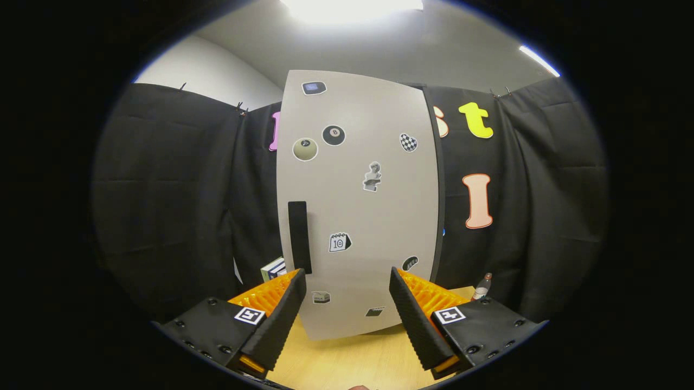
Say which is more distant from the camera: pixel <278, 85> or pixel <401, 76>. Tell me briefly. -> The more distant is pixel <278, 85>.
What distance is pixel <366, 70> from the camera at? Tell me briefly. -> Roughly 52.8in.
Pick the nearer of pixel <437, 91> and pixel <246, 97>. Tell me briefly. -> Pixel <437, 91> is closer.
Taking depth into account, what's the distance between pixel <406, 311> and pixel <229, 207>? Tell me briefly. -> Around 42.5in.
Please compute the straight-line distance between pixel <401, 76> and pixel <366, 70>. Tell me briefly. -> Roughly 14.9in in a straight line.
From the camera's point of view, which is nearer: pixel <229, 207> or pixel <406, 311>? Tell me briefly. -> Pixel <406, 311> is nearer.
